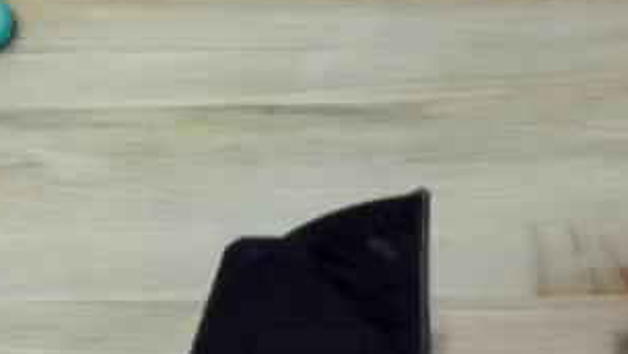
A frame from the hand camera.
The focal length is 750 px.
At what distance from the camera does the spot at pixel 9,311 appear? Around 51.0 centimeters.
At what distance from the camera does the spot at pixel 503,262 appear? Around 46.4 centimeters.
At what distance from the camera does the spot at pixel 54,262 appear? Around 51.9 centimeters.
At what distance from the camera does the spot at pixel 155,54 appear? Around 57.0 centimeters.
